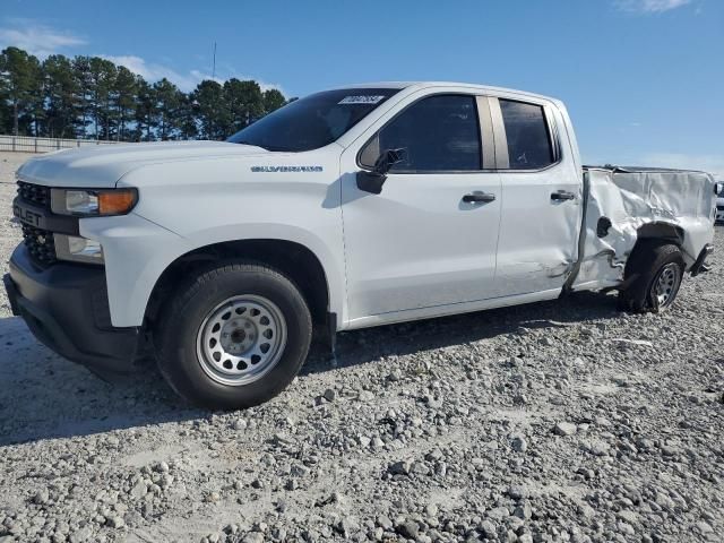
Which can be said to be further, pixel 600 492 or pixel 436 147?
pixel 436 147

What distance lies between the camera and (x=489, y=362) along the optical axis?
173 inches

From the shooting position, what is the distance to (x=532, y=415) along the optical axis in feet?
11.6

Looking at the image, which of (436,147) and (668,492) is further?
(436,147)

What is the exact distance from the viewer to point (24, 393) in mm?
3514

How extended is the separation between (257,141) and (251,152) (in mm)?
687

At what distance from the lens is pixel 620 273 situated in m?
5.49

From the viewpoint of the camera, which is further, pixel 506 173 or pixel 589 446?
pixel 506 173

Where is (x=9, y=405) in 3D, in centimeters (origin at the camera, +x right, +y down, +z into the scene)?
(-203, 77, 336)

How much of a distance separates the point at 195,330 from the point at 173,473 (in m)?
0.73

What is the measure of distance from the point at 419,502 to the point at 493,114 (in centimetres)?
297

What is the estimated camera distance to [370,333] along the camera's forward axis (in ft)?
16.2

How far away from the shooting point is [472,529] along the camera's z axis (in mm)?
2420

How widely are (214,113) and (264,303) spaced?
129 ft

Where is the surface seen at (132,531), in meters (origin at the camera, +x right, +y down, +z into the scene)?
(-0.93, 1.05, 2.35)

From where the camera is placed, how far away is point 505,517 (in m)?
2.50

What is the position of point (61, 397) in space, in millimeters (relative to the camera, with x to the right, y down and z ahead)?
(-1805, 758, 3494)

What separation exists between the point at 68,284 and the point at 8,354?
1.55 m

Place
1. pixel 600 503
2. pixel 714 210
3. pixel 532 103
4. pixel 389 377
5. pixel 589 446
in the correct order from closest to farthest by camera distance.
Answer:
pixel 600 503 < pixel 589 446 < pixel 389 377 < pixel 532 103 < pixel 714 210

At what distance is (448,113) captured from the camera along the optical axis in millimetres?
4172

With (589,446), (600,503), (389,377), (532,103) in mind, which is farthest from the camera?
(532,103)

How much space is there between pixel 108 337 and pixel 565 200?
3.58 metres

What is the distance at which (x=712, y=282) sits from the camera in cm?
842
